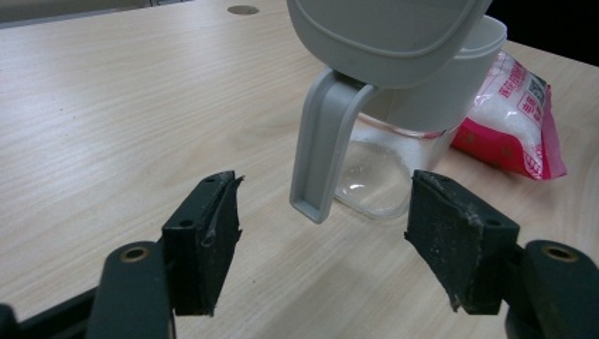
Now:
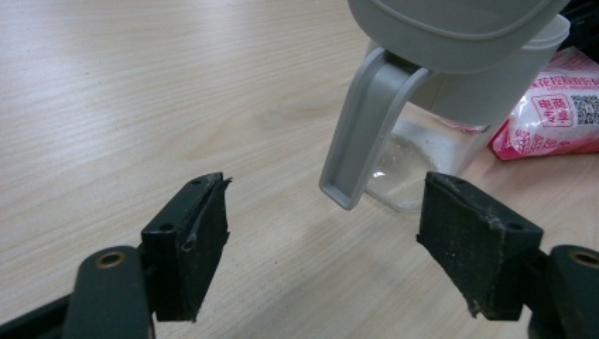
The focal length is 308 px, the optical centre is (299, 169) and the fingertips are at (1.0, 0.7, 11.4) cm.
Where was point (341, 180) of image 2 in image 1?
[310, 194]
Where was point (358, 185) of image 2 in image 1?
[324, 199]
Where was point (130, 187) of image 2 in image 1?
[109, 219]
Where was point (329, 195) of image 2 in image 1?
[301, 211]
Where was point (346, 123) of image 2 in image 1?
[306, 141]
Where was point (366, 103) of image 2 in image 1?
[322, 121]
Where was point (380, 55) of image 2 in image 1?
[329, 75]
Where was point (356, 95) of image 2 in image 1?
[311, 113]
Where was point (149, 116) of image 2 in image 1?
[124, 147]
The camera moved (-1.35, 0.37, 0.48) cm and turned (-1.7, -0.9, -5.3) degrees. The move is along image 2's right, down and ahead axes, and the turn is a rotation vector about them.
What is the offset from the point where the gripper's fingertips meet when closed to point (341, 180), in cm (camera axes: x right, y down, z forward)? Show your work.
Match in image 1: (310, 194)
Lens distortion: small
Corrected for the turn = (310, 194) rotated by (1.7, 0.9, 5.3) degrees = (313, 186)
Shift in x = 313 - 341 = -28 px
Pixels from centre = 313 - 299 = 14 px
Depth = (focal length × move right - pixels from centre × move ahead) / shift = (308 × (-1.35) - 14 × 0.48) / (-28) = (-415.8 - 6.72) / (-28) = -422.52 / (-28) = 15.1 cm
Right of the camera = (x - centre x) × depth / focal length = (341 - 299) × 15.1 / 308 = 2.1 cm
Down from the camera = (y - centre y) × depth / focal length = (180 - 169) × 15.1 / 308 = 0.5 cm
From the fingertips = (right, down, depth) - fingertips = (2.1, 0.5, 15.1) - (1.0, 0.7, 11.4) = (1.1, -0.2, 3.7) cm
Between the fingers? no
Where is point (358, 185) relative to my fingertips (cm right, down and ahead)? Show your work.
Match in image 1: (324, 199)
Lens distortion: small
Corrected for the turn = (324, 199) rotated by (1.7, 0.9, 5.3) degrees = (326, 192)
Shift in x = 326 - 358 = -32 px
Pixels from centre = 326 - 299 = 27 px
Depth = (focal length × move right - pixels from centre × move ahead) / shift = (308 × (-1.35) - 27 × 0.48) / (-32) = (-415.8 - 12.96) / (-32) = -428.76 / (-32) = 13.4 cm
Right of the camera = (x - centre x) × depth / focal length = (358 - 299) × 13.4 / 308 = 2.6 cm
Down from the camera = (y - centre y) × depth / focal length = (185 - 169) × 13.4 / 308 = 0.7 cm
From the fingertips = (right, down, depth) - fingertips = (2.6, 0.7, 13.4) - (1.0, 0.7, 11.4) = (1.6, 0.0, 2.0) cm
Between the fingers? no
